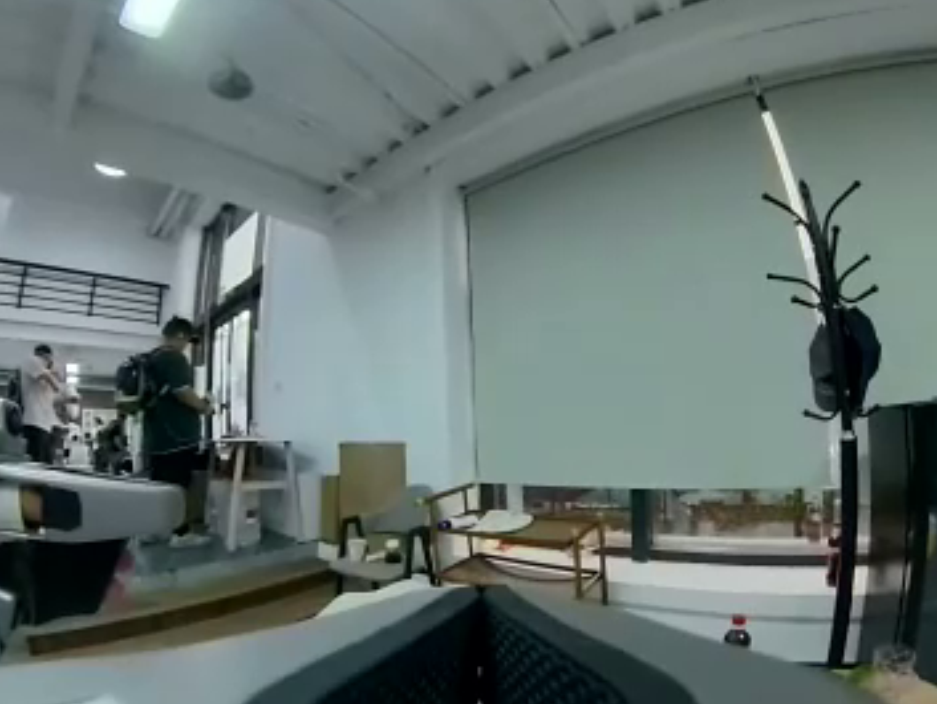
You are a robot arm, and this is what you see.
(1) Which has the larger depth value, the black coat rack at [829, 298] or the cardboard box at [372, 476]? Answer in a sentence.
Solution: I think the cardboard box.
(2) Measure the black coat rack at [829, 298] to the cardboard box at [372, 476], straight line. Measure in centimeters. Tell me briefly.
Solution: Just about 229.8 cm.
